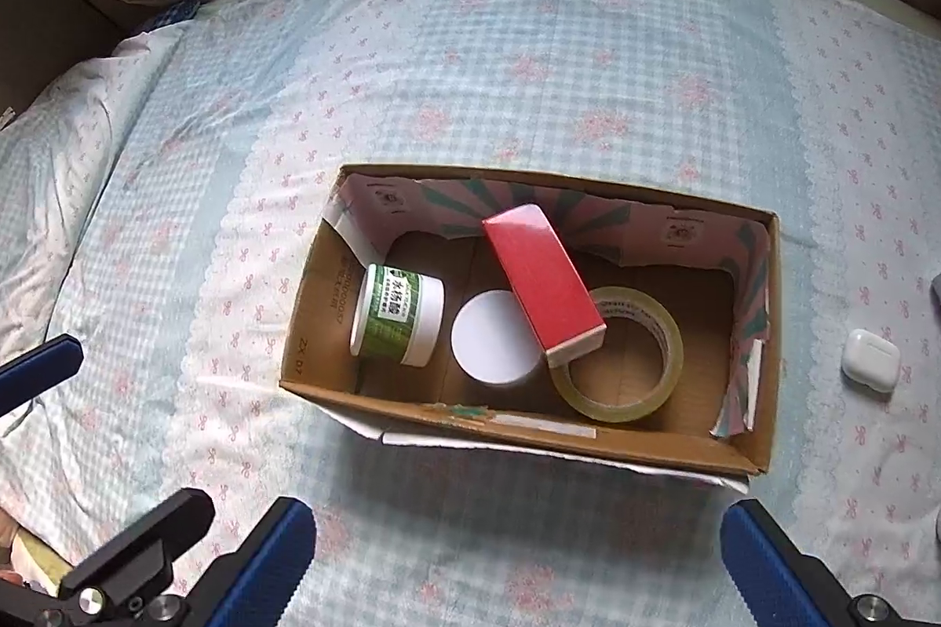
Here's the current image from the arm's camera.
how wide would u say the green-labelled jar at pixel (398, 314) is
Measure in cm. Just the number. 5.9
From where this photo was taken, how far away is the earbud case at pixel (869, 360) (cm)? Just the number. 31.4
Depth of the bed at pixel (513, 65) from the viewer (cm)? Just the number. 43.7
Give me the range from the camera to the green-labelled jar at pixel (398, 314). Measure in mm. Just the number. 324
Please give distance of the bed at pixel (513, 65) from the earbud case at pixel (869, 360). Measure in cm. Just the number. 44.4
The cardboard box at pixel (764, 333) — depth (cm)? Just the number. 27.0
